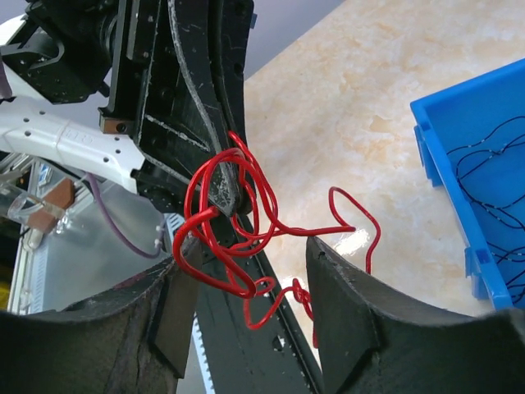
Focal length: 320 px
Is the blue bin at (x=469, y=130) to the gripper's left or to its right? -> Right!
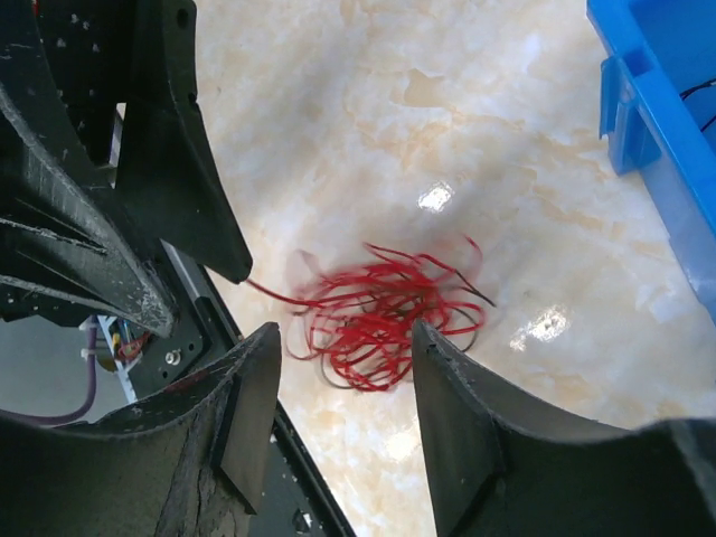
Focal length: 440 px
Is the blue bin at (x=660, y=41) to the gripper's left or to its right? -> Right!
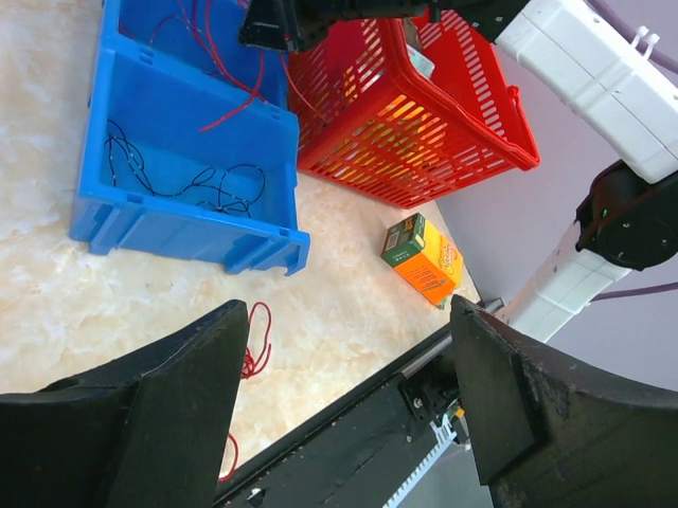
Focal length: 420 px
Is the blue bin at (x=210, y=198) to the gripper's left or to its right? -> Left!
